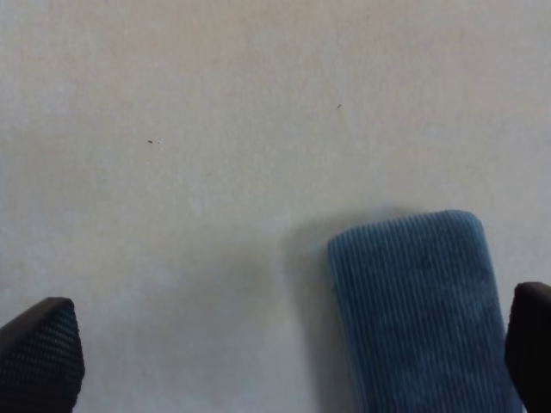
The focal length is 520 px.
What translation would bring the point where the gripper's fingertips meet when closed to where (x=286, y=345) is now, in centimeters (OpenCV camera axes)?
(-0.1, 2.4, 7.8)

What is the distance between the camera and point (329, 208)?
0.670 ft

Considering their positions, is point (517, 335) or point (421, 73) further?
point (421, 73)

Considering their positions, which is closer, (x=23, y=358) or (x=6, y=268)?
(x=23, y=358)

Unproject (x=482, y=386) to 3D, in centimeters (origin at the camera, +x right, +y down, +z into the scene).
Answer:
(6.2, 5.4, 16.1)

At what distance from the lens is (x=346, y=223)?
0.203m

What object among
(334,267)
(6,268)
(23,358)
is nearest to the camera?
(23,358)

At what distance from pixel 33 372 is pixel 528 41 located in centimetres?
20.6

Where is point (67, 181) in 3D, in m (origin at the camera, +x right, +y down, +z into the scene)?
(-0.083, -0.011, 0.208)

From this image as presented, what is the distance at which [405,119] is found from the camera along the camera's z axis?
0.681ft

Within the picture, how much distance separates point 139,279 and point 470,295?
0.391 ft

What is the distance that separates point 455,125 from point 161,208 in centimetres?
12.0

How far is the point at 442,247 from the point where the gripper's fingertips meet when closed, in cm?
7.0

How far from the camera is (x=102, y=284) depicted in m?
0.203

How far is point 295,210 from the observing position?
0.671ft

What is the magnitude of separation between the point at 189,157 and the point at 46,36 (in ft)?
0.254

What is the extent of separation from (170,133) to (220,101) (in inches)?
0.93

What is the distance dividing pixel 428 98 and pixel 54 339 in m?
0.161

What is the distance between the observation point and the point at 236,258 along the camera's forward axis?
203mm

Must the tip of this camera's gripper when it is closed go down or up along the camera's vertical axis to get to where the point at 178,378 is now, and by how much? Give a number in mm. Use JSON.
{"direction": "down", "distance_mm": 36}

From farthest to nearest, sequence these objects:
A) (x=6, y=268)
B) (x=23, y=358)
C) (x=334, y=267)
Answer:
(x=6, y=268) → (x=334, y=267) → (x=23, y=358)

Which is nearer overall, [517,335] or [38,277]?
[517,335]

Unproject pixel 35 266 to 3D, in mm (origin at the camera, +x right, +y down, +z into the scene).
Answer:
(-93, 23, 204)

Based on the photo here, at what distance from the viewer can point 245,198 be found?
20.6 centimetres

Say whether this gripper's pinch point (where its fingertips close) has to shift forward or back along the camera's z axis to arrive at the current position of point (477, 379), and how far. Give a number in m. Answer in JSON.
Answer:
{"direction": "forward", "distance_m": 0.041}

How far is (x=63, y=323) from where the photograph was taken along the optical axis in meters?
0.112

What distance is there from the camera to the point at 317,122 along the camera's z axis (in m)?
0.209
